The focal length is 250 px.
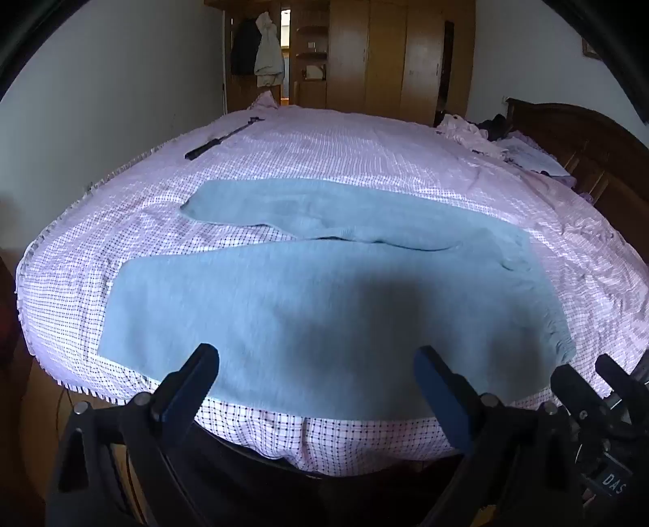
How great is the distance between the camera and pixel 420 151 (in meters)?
0.690

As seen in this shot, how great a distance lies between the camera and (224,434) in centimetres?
18.7

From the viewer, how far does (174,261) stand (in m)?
0.267

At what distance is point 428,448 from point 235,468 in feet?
0.629

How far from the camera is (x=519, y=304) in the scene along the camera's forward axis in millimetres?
244

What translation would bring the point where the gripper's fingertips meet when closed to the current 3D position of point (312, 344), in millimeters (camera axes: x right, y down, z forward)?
(-1, 26, 86)

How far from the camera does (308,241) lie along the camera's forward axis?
0.283 meters

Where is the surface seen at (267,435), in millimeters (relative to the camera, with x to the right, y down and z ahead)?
(-42, 140, 184)

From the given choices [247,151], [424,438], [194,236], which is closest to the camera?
[424,438]

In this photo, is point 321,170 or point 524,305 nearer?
point 524,305

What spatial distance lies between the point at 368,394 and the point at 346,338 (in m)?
0.056

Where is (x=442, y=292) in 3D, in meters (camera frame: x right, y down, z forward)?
(0.142, 0.017, 0.249)

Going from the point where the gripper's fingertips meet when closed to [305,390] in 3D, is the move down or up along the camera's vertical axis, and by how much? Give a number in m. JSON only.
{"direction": "down", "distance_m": 0.062}

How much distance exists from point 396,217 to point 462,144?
111.7 centimetres

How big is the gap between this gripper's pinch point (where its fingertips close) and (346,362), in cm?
9.3

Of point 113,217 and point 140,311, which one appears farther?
point 113,217

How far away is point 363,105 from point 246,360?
2820 mm

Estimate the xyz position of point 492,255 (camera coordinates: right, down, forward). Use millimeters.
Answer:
(272, -33, 307)

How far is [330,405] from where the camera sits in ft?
0.627

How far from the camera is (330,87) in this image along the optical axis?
2130 mm

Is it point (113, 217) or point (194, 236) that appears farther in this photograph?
point (113, 217)

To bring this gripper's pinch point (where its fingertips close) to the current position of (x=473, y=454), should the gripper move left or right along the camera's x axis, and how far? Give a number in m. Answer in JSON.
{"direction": "right", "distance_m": 0.041}

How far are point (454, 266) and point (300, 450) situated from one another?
26.2 cm

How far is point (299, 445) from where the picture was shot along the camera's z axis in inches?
7.11

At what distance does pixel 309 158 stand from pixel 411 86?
2451mm

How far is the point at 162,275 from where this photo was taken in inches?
9.99

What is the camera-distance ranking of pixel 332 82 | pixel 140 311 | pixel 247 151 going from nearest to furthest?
pixel 140 311 → pixel 247 151 → pixel 332 82
